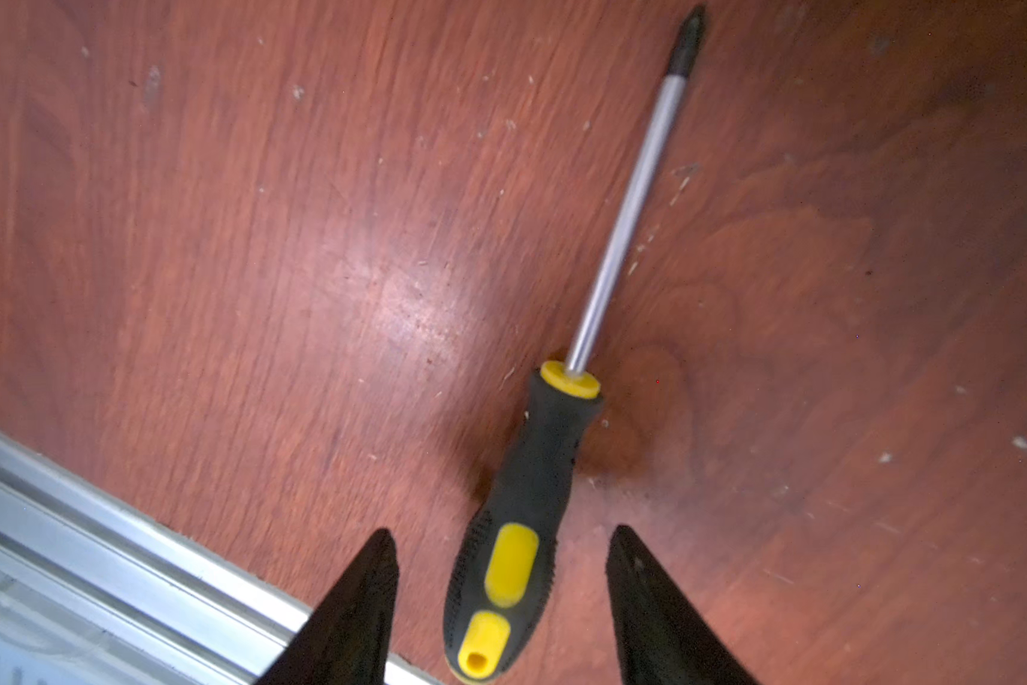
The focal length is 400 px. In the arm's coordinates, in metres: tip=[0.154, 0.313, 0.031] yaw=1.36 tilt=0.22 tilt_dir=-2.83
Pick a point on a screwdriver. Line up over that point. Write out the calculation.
Screwdriver: pixel (503, 564)
Spot straight below the gripper: (514, 555)
Offset right in the picture ≈ -0.002 m
Offset up in the picture ≈ 0.001 m
Picture right, in the arm's axes = (cos(yaw), sin(yaw)) = (cos(1.36), sin(1.36)) = (0.209, 0.978)
Picture up, in the arm's axes = (-sin(yaw), cos(yaw)) = (-0.978, 0.209)
Move = offset right · picture right + offset up · picture up = -0.002 · (0.209, 0.978) + 0.001 · (-0.978, 0.209) = (-0.001, -0.002) m
New position = tip + move = (0.154, 0.313) + (-0.001, -0.002) = (0.153, 0.311) m
Distance to move = √((-0.001)² + (-0.002)²) = 0.002 m
Lined up before the move (within 0.02 m)? 0.002 < 0.02, so yes
